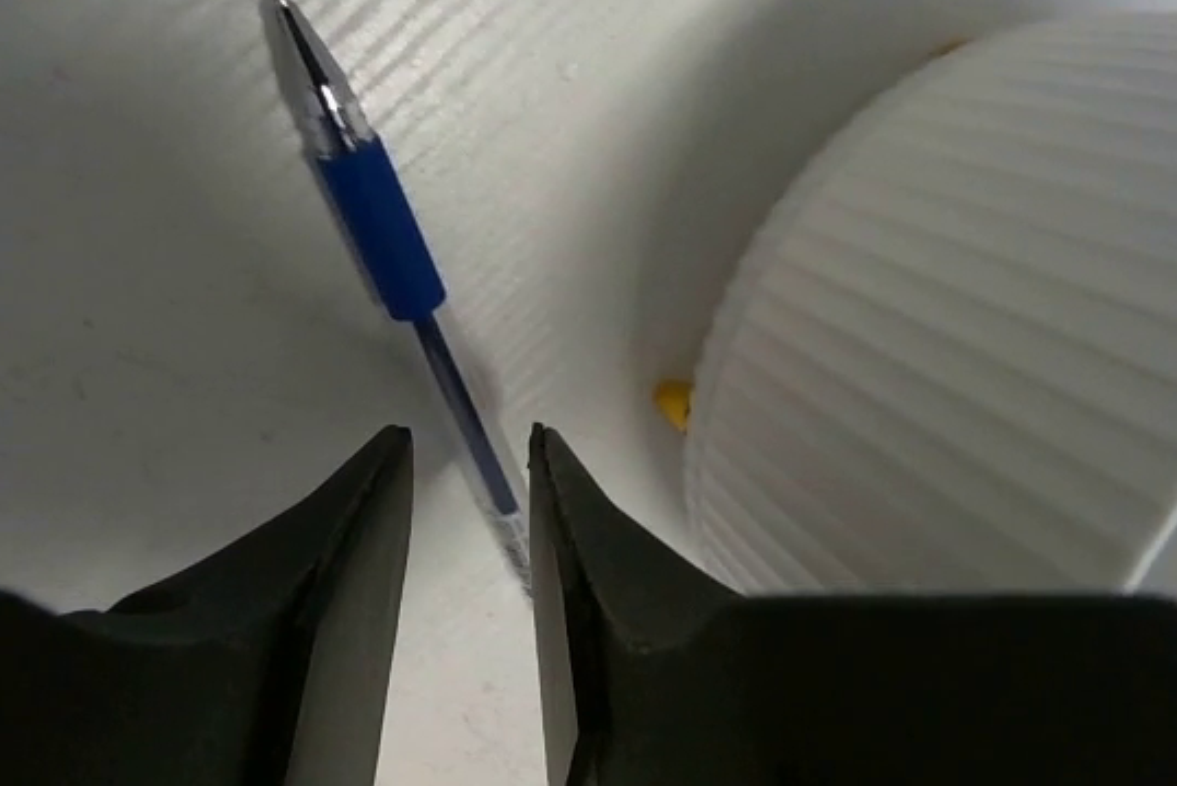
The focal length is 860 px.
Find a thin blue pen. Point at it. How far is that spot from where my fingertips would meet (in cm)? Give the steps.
Where the fingertips would meet: pixel (467, 447), depth: about 14.9 cm
Thin blue pen: pixel (359, 185), depth: about 13.1 cm
Forward = object depth - fingertip depth = 13.1 - 14.9 = -1.8 cm
Right of the fingertips: about -1.6 cm
Down from the fingertips: about -4.2 cm
Straight-line distance = sqrt(forward^2 + right^2 + down^2) = sqrt((-1.8)^2 + (-1.6)^2 + (-4.2)^2) = 4.8 cm
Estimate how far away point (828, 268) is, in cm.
13.2
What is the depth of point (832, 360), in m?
0.126
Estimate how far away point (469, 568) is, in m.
0.178
